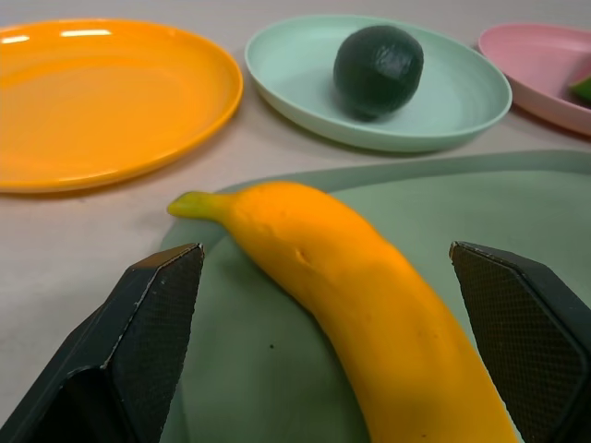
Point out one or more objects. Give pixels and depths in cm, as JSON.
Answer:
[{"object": "curved yellow toy banana", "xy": [359, 304], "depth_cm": 12.1}]

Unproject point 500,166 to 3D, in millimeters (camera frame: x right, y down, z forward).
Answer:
(132, -37, 234)

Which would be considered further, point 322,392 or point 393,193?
point 393,193

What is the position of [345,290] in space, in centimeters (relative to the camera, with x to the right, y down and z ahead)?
(1.7, 2.3, 12.5)

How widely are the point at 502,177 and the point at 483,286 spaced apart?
169mm

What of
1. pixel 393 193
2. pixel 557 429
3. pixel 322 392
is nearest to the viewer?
pixel 557 429

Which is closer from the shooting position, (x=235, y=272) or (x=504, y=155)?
(x=235, y=272)

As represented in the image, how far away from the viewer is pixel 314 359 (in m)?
0.133

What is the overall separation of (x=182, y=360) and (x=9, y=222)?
142 mm

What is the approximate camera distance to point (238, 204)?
0.153 metres

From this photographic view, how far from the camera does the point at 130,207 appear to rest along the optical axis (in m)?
0.180

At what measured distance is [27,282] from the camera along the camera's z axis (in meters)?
0.147

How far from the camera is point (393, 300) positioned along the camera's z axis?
0.392 ft

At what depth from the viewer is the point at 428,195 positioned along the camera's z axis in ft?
0.675

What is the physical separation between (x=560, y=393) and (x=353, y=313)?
66 mm

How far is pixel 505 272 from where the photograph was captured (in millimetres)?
76

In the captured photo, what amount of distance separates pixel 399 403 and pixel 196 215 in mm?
113

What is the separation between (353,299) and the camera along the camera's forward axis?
12.3cm
